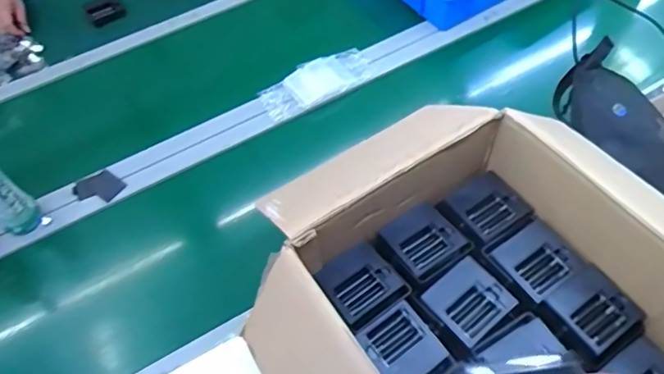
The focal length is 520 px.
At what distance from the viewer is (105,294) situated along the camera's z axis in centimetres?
151.9

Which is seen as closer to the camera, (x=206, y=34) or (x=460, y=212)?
(x=460, y=212)

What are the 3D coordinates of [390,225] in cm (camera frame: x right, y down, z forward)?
(7.8, 5.2, 68.8)

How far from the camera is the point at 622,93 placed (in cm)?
82.0

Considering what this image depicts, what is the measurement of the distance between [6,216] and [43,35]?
1.952 ft

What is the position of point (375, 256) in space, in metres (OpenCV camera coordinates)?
(0.057, 0.090, 0.672)

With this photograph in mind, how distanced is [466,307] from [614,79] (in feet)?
1.546

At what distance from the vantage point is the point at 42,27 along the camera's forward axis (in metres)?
1.279

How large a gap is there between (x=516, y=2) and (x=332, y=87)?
0.461 meters

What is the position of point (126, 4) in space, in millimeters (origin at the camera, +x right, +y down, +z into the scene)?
(-490, -435, 1236)

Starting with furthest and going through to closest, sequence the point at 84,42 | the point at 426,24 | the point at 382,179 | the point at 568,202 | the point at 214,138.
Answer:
1. the point at 84,42
2. the point at 426,24
3. the point at 214,138
4. the point at 568,202
5. the point at 382,179

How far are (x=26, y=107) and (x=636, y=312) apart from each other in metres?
1.201

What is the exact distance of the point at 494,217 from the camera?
0.696 meters

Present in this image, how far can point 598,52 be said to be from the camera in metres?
0.849

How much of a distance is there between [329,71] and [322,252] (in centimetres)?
49.4

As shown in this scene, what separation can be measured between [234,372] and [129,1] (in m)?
0.930

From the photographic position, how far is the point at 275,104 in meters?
1.013

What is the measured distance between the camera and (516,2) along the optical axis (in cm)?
112.1

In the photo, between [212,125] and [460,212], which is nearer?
[460,212]

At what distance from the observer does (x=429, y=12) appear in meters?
1.097

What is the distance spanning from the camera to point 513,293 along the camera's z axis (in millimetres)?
637

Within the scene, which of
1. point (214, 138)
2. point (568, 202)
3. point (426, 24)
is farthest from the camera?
point (426, 24)

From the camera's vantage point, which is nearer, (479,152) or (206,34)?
(479,152)
